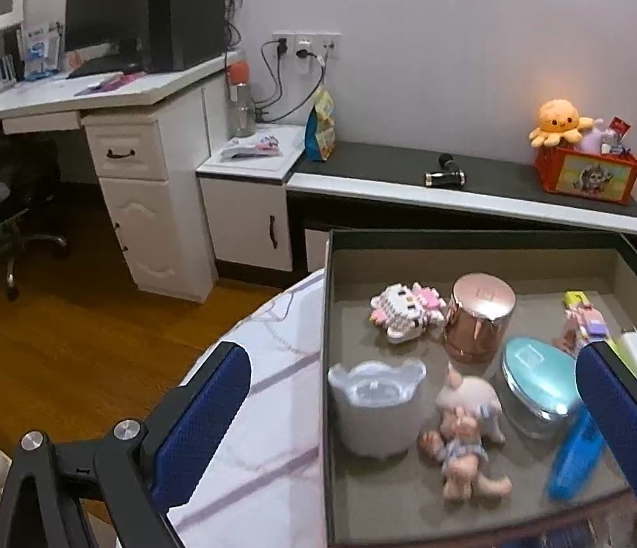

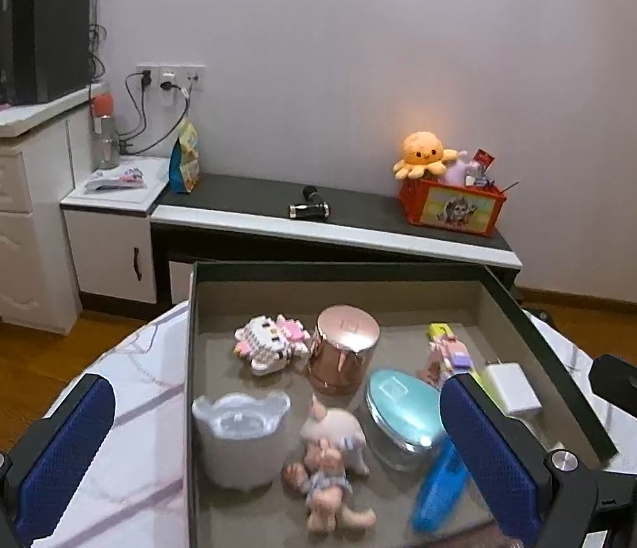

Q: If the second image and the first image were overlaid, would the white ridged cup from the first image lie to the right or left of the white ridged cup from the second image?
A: Right
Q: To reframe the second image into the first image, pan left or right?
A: Left
